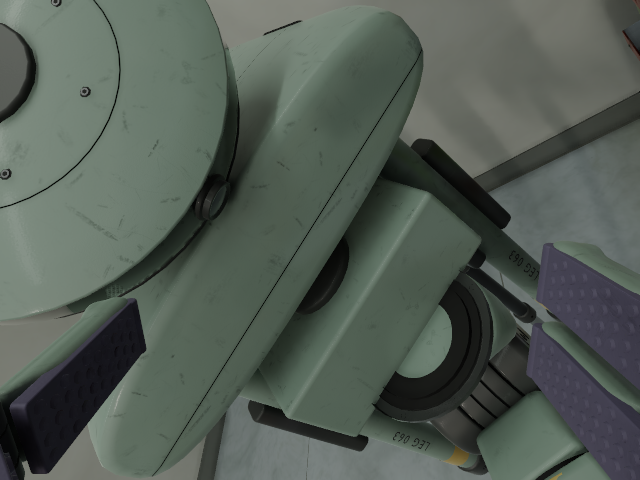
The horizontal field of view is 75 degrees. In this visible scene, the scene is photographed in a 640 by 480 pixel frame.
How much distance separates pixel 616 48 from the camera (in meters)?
1.295

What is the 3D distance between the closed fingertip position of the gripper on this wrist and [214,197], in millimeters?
123

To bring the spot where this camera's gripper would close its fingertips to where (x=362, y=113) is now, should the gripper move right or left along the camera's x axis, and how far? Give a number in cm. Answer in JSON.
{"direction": "right", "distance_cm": 2.3}

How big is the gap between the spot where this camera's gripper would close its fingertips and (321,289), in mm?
205

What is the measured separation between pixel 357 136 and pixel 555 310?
18.9 cm

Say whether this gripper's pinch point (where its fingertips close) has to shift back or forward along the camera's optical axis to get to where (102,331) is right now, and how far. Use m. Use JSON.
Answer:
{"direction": "back", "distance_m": 0.020}

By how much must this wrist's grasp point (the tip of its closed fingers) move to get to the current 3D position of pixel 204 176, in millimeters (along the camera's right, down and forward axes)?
(-65, -57, 89)

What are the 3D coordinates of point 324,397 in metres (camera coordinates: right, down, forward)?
(0.003, 0.121, 0.318)

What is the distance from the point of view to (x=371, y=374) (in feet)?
1.095

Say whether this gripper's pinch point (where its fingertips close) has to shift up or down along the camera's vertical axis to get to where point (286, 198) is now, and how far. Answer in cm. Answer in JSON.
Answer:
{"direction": "up", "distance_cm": 5.0}

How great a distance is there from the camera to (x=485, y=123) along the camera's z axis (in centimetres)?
155.1

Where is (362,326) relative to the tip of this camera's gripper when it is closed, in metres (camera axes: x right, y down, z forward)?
(0.027, 0.042, 0.186)

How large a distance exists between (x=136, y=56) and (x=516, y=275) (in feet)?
1.696

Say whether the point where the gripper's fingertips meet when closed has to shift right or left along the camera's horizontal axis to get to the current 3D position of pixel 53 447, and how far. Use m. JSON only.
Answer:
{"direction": "left", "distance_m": 0.062}

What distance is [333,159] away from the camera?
0.896 feet

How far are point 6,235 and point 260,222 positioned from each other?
0.427 ft

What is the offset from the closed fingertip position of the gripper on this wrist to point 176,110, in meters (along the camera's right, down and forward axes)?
(-0.079, -0.090, 0.085)

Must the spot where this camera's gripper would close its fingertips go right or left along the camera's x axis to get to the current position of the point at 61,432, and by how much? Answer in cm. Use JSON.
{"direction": "left", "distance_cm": 6.2}

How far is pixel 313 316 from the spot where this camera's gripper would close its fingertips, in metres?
0.214

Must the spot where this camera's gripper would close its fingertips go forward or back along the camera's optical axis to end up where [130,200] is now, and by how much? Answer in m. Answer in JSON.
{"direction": "forward", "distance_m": 0.077}
